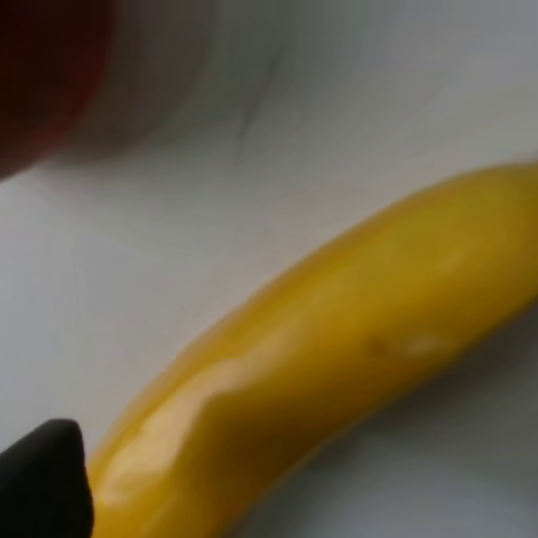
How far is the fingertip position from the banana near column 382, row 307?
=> Around 2.8 cm.
